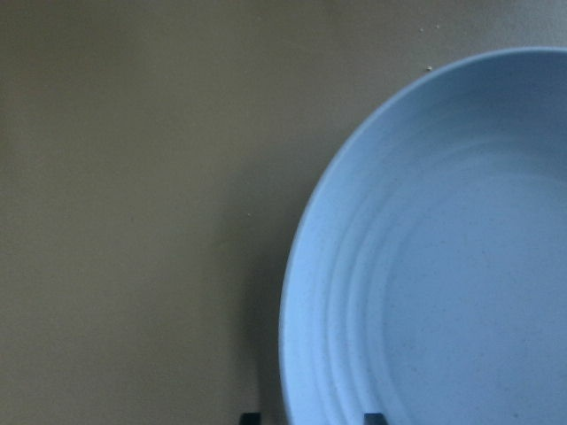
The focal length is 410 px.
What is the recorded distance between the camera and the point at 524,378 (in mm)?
173

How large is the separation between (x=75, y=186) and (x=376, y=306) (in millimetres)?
133

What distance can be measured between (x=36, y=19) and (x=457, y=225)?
20.2 centimetres

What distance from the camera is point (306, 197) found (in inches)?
7.01

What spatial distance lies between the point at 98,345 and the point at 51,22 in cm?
13.8

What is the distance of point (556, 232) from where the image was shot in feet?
0.602

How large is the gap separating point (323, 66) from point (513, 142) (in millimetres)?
92

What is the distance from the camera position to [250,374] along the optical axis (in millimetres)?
165

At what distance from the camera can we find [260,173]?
0.579ft

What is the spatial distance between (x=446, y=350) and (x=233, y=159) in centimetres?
12.0

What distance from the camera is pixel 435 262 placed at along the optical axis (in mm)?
176

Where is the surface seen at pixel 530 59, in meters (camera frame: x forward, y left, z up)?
(0.169, -0.102, 0.064)

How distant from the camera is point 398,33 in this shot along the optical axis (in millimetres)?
192

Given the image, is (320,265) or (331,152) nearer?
(320,265)

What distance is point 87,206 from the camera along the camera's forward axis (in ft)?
0.549

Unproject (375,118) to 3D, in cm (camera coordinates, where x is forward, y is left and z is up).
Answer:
(15.6, -3.5, 3.6)

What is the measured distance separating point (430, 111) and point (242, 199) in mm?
86

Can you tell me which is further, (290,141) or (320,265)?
(290,141)

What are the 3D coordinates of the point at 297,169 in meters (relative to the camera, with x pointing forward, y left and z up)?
(0.179, -0.006, 0.019)

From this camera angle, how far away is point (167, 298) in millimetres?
166
